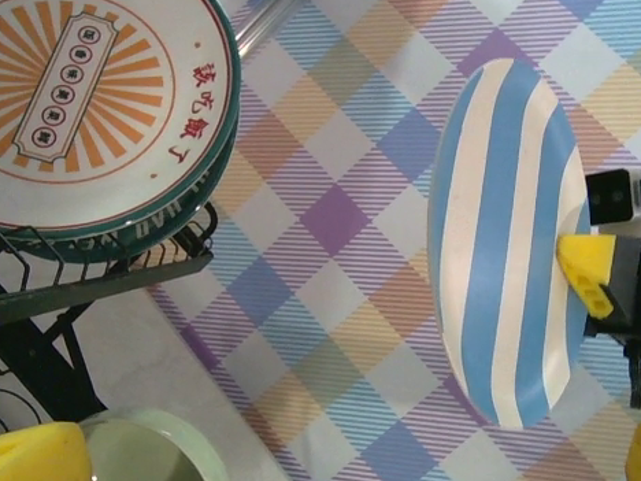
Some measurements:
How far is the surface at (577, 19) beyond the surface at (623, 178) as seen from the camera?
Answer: 15.4in
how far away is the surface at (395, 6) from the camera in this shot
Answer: 34.4in
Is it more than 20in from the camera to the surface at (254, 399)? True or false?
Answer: True
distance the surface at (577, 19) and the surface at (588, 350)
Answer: 19.4in
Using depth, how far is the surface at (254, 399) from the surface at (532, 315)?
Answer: 26.7in
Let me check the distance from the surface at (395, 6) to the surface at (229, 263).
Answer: 20.1in
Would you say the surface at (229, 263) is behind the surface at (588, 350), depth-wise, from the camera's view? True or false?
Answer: True
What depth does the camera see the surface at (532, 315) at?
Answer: 12.0in
